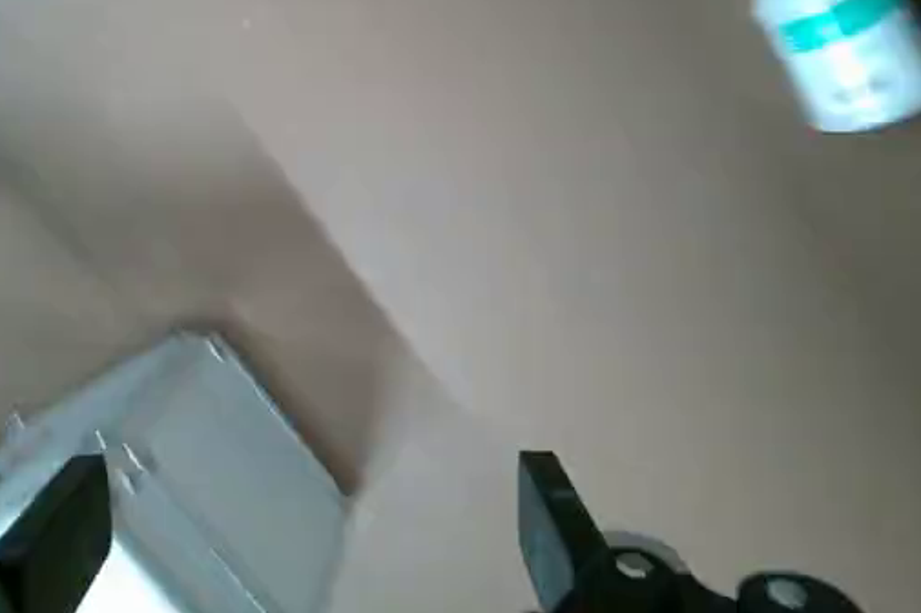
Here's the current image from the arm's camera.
Could you tell me the side and height adjustment to line the gripper up with the bottle at (839, 30)? [cm] Number only. Use signs: + is right and up.
(+19.8, +11.2)
How far does the TCP still need to travel forward to reach the level of the kit at (137, 502)? [cm] Number only.
14.2
Homework: given the wrist camera view, must the robot's hand move up or down to point directly at the kit at (137, 502)?
down
Still short of the bottle at (839, 30) after the jaws advance 5.8 centimetres straight ahead?
yep
The kit at (137, 502) sideways from the fingers: how far? [cm] Number only. Count right as positive.
-8.8
